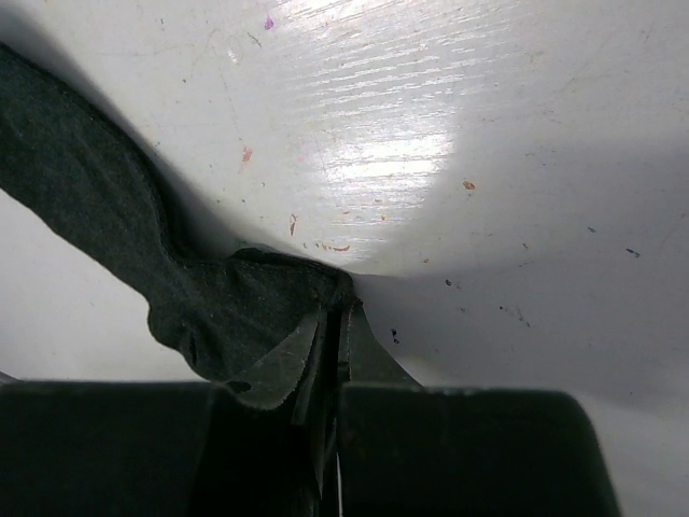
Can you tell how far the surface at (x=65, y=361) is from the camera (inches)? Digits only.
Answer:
14.9
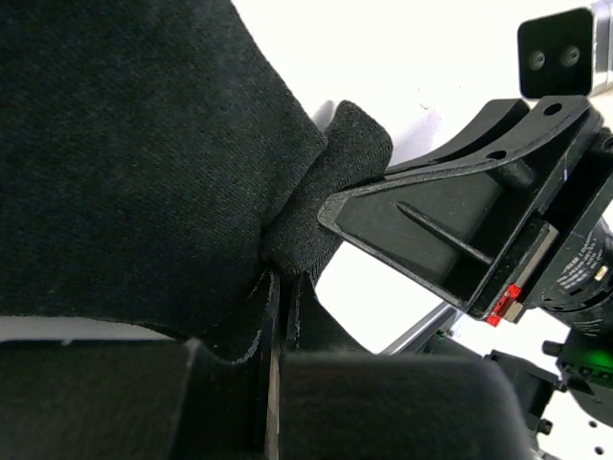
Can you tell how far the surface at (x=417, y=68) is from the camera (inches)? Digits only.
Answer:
7.8
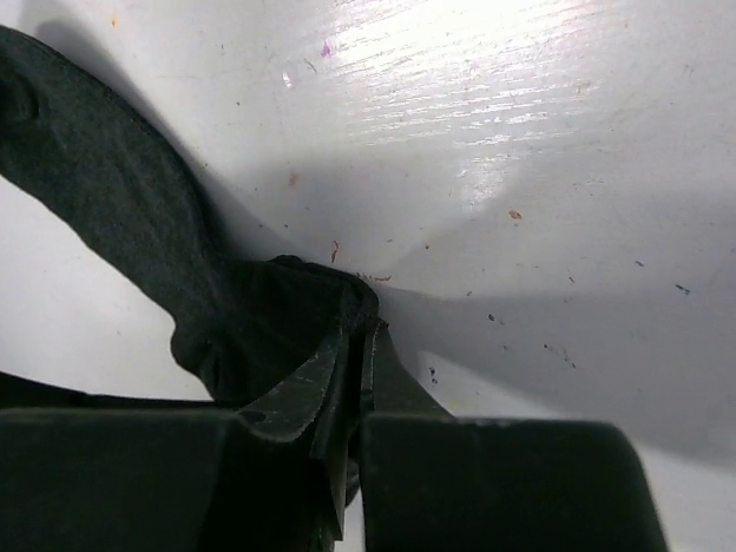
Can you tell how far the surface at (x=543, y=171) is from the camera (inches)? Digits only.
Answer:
4.1
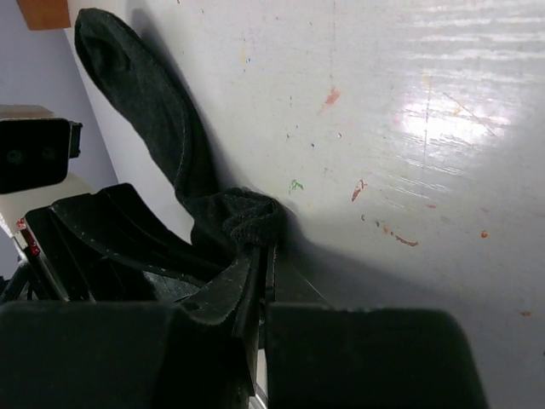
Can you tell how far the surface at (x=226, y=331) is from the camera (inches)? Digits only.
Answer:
1.7
